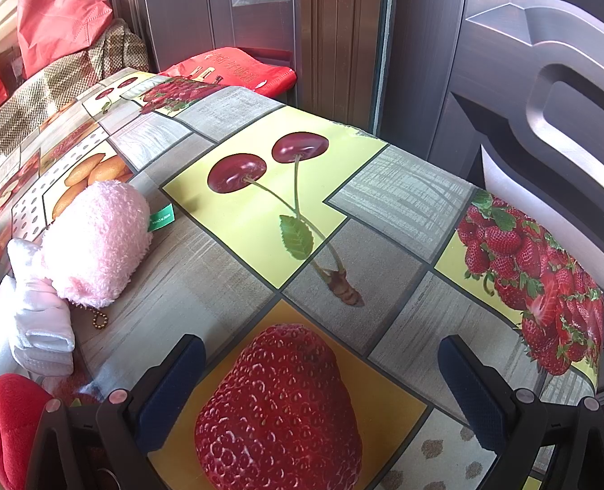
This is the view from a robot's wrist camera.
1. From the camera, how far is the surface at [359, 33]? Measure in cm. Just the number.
23.5
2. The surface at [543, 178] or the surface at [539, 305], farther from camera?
surface at [543, 178]
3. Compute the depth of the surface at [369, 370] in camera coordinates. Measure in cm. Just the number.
10.0
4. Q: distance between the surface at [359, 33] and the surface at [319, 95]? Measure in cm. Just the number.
11.4
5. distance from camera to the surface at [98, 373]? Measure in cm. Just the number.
10.0
